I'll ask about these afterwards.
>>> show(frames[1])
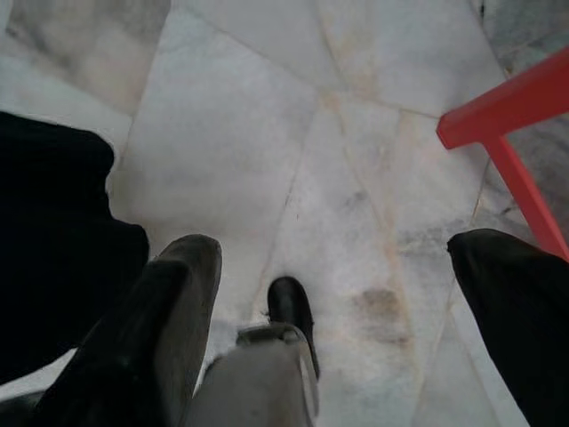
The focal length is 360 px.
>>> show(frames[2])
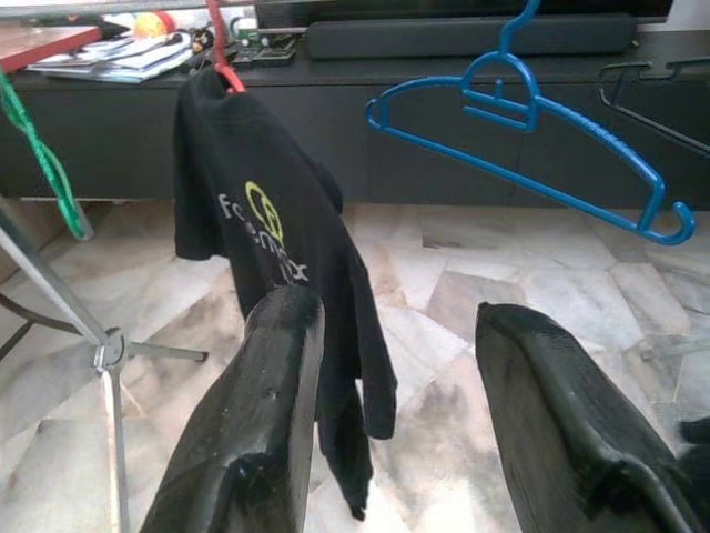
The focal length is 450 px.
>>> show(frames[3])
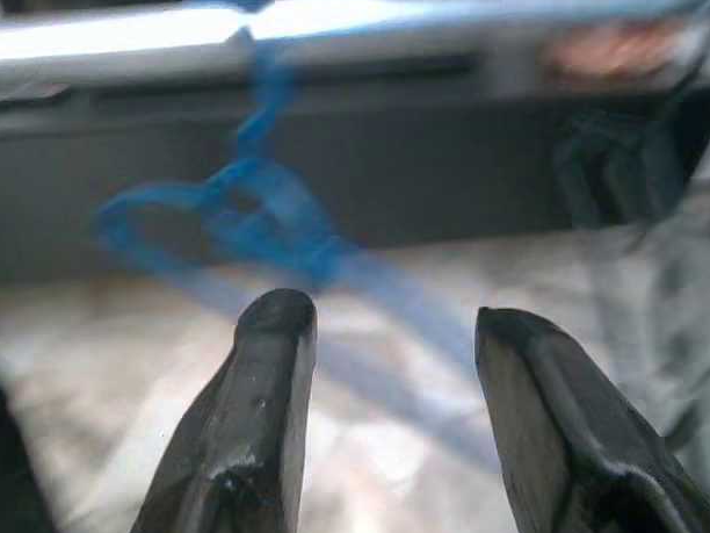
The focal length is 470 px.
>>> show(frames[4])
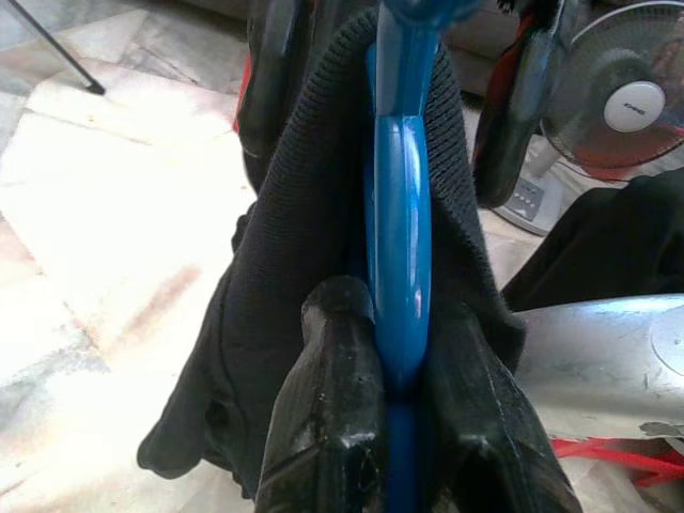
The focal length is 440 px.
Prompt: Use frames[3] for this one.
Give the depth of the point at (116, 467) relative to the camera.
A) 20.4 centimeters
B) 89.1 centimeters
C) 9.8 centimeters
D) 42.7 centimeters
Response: B

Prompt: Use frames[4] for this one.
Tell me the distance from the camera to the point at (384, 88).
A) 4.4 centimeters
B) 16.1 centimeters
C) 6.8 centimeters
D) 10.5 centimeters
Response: C

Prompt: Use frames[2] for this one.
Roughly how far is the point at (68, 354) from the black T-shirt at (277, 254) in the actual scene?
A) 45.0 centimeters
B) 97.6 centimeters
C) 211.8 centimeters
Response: B

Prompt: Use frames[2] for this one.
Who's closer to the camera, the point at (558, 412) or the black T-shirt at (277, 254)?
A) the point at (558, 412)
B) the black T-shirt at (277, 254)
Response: A

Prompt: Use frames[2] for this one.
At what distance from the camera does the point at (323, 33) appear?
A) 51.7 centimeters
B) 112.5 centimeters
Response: B

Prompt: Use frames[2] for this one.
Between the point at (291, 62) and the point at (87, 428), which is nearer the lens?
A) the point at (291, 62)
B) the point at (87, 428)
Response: B

